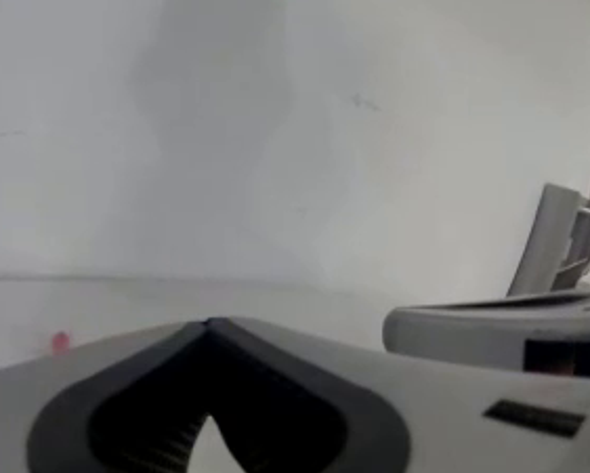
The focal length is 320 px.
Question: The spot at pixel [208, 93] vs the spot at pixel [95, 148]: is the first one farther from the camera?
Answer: yes

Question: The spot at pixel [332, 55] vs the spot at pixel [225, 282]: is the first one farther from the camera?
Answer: no

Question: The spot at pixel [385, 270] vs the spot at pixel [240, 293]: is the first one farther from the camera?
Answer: yes

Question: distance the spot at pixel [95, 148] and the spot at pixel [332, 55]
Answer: ~0.358 meters

